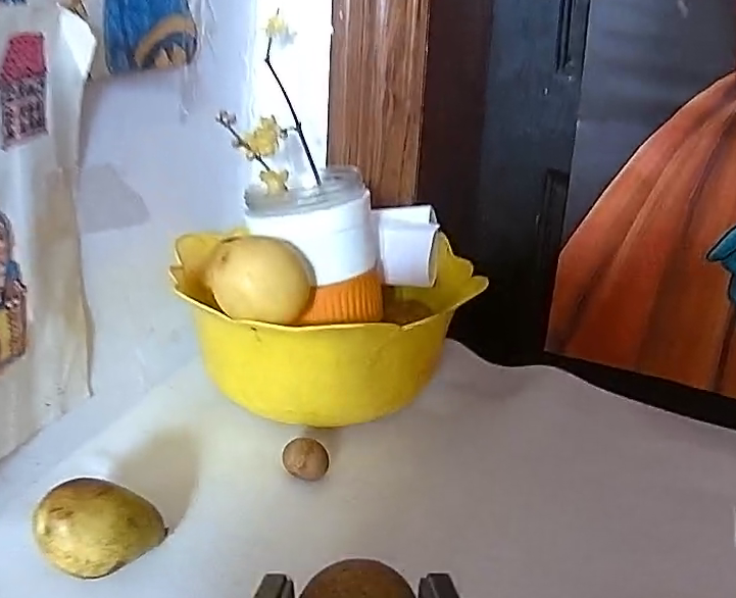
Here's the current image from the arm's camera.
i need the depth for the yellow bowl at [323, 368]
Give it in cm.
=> roughly 46.2 centimetres
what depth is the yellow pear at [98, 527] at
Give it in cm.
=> roughly 34.8 centimetres
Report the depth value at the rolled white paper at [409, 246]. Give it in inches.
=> roughly 21.4 inches
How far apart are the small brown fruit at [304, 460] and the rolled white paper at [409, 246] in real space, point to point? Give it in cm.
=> roughly 17.7 centimetres
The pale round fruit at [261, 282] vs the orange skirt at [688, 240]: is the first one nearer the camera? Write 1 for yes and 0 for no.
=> 1
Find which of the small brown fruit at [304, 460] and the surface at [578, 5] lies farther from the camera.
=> the surface at [578, 5]
